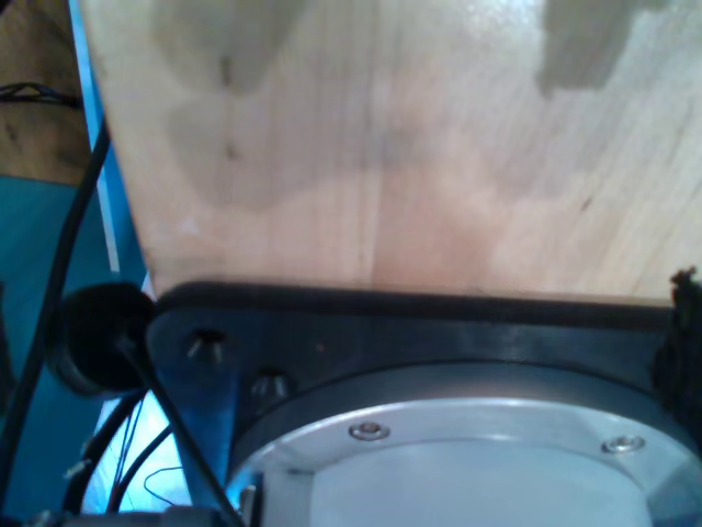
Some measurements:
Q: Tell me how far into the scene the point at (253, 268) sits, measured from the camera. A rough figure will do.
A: 13 cm
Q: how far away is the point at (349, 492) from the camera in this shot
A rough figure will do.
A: 14 cm
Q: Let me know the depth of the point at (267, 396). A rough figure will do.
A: 15 cm
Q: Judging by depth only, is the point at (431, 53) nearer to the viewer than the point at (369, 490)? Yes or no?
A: Yes
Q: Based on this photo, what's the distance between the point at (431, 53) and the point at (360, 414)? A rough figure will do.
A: 7 cm
